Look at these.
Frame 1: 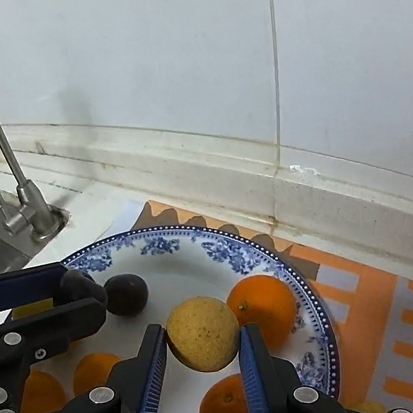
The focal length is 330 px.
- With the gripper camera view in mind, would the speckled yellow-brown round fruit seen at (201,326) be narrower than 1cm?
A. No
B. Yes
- A.
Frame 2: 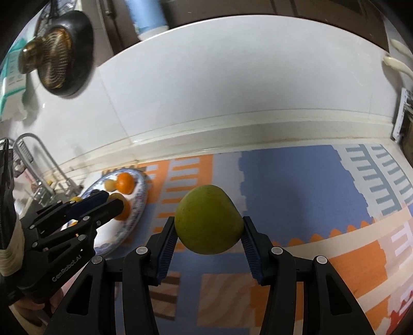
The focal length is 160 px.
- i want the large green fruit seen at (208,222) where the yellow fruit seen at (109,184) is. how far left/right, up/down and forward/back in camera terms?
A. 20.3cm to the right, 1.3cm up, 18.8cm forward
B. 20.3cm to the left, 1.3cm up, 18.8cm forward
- B.
